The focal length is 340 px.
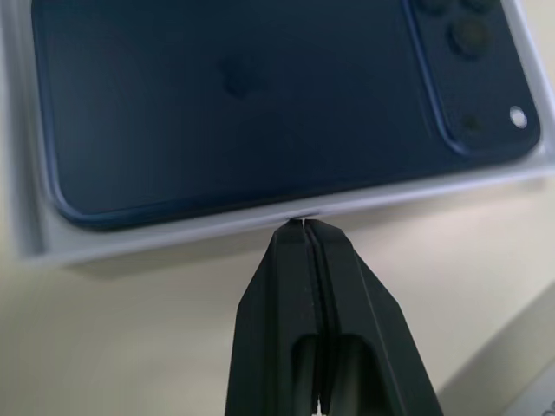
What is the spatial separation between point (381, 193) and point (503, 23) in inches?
3.32

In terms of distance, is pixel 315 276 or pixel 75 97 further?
pixel 75 97

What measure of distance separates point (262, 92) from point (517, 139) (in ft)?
0.32

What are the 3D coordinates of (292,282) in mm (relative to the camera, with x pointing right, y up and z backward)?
(4, -14, -65)

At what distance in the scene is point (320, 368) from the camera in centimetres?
6.2

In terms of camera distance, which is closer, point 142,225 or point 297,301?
point 297,301

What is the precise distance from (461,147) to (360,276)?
81 millimetres

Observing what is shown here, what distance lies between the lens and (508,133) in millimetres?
126

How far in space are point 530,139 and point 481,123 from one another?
2.3 cm

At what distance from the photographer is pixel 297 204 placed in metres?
0.11

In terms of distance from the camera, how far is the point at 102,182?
3.83 inches

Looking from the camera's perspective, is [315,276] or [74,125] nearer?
[315,276]

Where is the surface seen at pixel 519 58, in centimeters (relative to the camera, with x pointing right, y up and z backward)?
(9.5, 5.8, -13.0)

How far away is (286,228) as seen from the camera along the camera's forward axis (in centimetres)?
8.3

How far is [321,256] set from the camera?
7.2cm

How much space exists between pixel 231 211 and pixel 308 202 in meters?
0.02

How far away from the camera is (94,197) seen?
3.80 inches

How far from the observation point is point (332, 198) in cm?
11.0

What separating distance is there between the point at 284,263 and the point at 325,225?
0.02 m

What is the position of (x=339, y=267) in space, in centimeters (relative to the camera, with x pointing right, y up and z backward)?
(1.3, -1.2, -6.9)

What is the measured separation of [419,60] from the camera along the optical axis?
0.12 m
